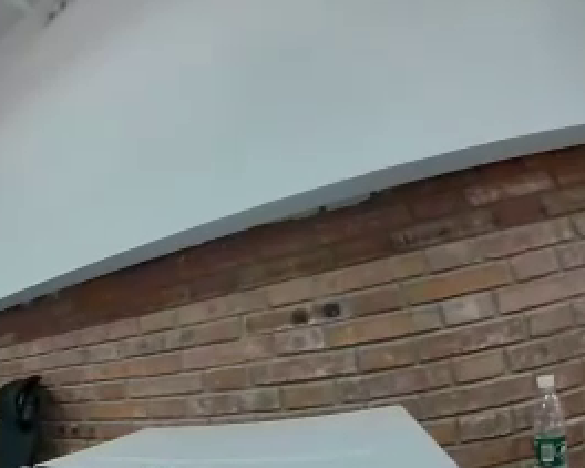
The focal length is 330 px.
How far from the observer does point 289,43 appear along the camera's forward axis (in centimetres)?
85.0

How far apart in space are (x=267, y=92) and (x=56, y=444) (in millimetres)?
1218

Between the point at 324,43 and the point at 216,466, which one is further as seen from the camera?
the point at 324,43

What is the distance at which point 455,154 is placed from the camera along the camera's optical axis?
0.69 meters

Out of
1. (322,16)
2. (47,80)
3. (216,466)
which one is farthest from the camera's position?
(47,80)

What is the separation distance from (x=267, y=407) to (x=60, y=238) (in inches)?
29.38

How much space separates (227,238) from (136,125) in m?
0.42

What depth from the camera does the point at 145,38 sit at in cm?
99.4

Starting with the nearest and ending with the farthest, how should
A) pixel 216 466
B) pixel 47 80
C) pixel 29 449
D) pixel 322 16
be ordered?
1. pixel 216 466
2. pixel 29 449
3. pixel 322 16
4. pixel 47 80

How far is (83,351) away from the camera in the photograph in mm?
835

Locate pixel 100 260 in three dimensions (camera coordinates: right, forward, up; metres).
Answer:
(-0.489, 0.771, -0.054)

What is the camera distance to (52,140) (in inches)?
37.78

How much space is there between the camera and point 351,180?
71.3cm

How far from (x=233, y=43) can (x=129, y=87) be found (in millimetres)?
338

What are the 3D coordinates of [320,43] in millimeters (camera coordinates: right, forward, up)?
(87, 830, 465)

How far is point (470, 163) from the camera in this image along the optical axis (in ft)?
2.41

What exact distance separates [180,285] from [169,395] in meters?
0.30

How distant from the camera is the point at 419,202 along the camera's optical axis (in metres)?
0.79

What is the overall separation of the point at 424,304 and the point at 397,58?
53.6 centimetres

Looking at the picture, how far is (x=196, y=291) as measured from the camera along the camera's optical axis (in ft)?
2.71

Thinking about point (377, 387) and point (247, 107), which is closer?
point (377, 387)

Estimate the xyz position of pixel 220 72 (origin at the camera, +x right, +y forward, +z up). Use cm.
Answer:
(-16.6, 86.5, 43.1)
